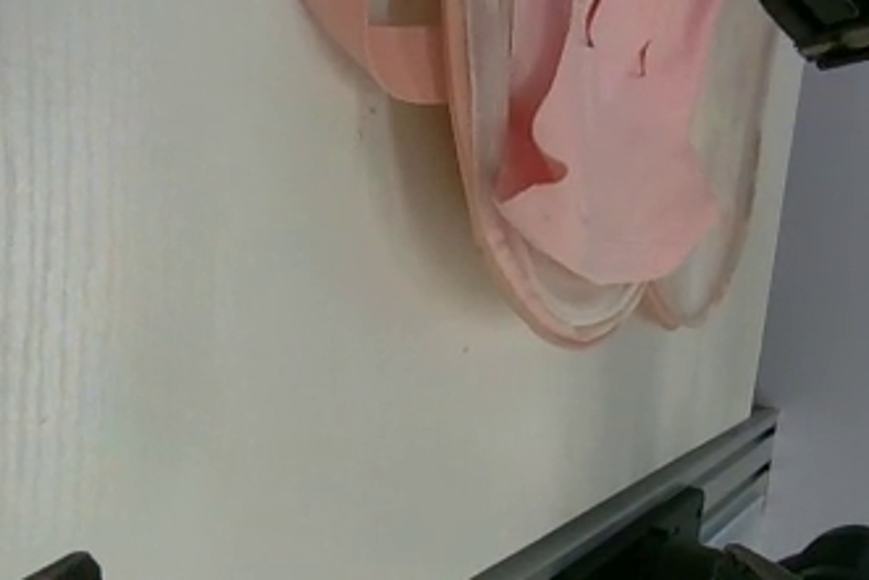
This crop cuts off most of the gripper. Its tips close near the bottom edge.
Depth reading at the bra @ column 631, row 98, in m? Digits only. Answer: 0.351
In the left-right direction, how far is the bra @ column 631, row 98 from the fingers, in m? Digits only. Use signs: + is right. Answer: 0.078
